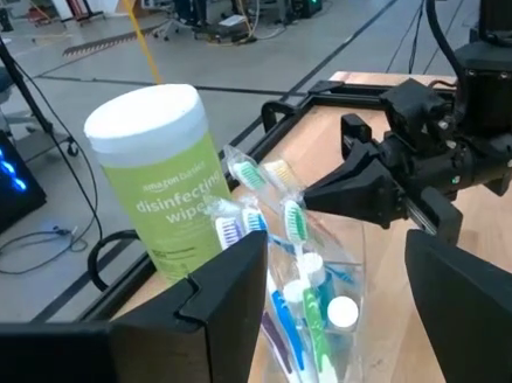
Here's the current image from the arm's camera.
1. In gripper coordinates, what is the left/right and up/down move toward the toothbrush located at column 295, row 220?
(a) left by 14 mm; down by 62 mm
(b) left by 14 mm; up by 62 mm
a
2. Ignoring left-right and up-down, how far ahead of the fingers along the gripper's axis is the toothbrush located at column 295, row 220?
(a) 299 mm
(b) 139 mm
b
